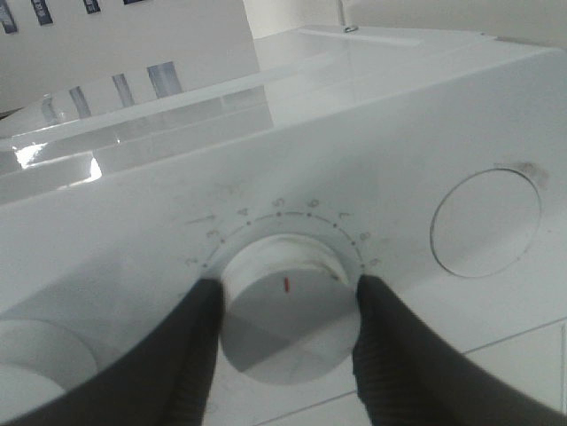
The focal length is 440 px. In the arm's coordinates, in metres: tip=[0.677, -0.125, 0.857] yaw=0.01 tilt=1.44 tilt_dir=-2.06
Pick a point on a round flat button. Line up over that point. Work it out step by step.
Round flat button: pixel (486, 223)
Where the gripper would land: (284, 311)
Offset right in the image: about -0.009 m (measured parallel to the ground, though from here the point appears right of the landing spot)
Offset up in the image: about -0.007 m (measured parallel to the ground, though from here the point appears above the landing spot)
Image right, in the arm's axes = (cos(yaw), sin(yaw)) = (cos(0.01), sin(0.01)) = (1.000, 0.010)
Image up, in the arm's axes = (-sin(yaw), cos(yaw)) = (-0.010, 1.000)
Move = offset right * image right + offset up * image up = -0.009 * (1.000, 0.010) + (-0.007) * (-0.010, 1.000) = (-0.009, -0.007) m
Target = tip + move = (0.677, -0.125) + (-0.009, -0.007) = (0.668, -0.132) m
Length of the move = sqrt((-0.009)^2 + (-0.007)^2) = 0.011 m
Lined up before moving (within 0.02 m)? 0.011 < 0.02, so yes
